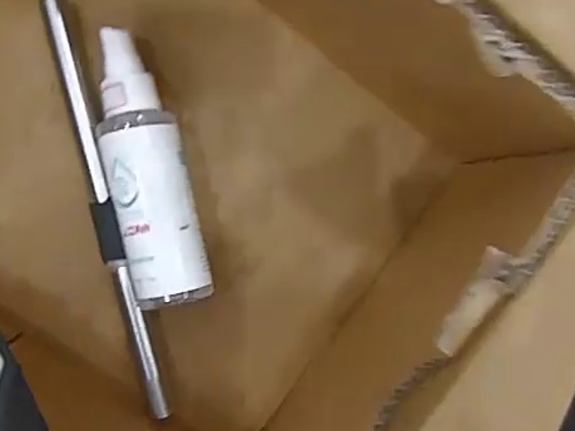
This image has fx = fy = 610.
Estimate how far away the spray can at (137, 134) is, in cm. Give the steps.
True size ≈ 14.0 cm
Edges: (113, 28), (176, 303)
Size in pixels = √((176 − 113)² + (303 − 28)²) = 282 px
Distance = focal length × true size ÷ size in pixels = 610 × 14.0 ÷ 282 = 30.3 cm
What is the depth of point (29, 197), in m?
0.33
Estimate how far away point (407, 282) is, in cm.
29.2
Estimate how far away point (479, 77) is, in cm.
21.6
